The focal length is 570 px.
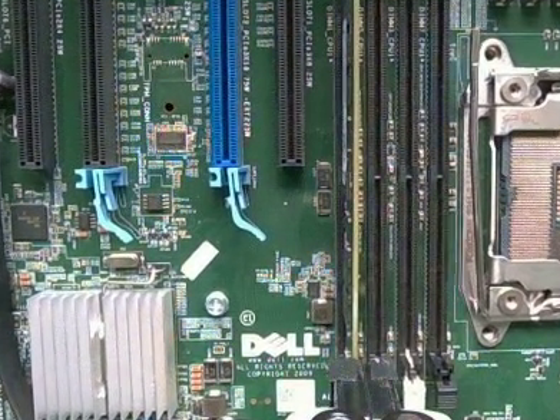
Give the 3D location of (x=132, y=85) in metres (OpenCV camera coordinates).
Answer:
(-0.048, -0.041, 0.190)

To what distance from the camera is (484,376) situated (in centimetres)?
19.3

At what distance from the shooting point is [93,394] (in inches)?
7.49

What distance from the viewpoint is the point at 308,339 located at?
0.635ft

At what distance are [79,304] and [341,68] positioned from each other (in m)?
0.115

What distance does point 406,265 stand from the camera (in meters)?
0.188

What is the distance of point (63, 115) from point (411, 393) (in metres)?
0.145

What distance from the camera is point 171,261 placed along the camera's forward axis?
19.4 cm

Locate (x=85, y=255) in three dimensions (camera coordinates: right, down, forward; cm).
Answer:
(-6.5, 1.5, 19.6)

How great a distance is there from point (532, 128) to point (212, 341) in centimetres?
12.9

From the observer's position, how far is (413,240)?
0.187 m

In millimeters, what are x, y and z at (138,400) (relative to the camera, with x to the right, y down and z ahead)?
(-46, 63, 190)

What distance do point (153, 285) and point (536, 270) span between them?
0.129m

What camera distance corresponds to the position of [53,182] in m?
0.194

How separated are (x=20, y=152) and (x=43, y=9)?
0.047 meters

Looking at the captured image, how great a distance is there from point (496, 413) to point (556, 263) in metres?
0.058

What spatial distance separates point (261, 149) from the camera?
0.622 feet

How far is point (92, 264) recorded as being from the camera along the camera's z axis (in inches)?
7.72
